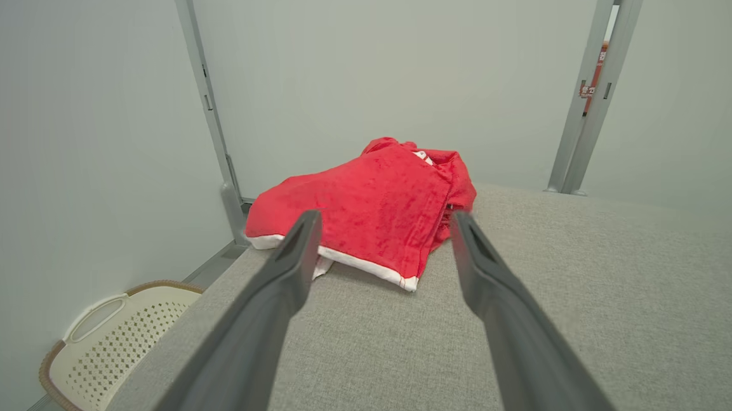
The depth at the point at (x=560, y=16) is 23.8 inches.
The depth at the basket at (x=107, y=348) is 22.8 inches.
The depth at the garment at (x=370, y=208) is 13.2 inches.
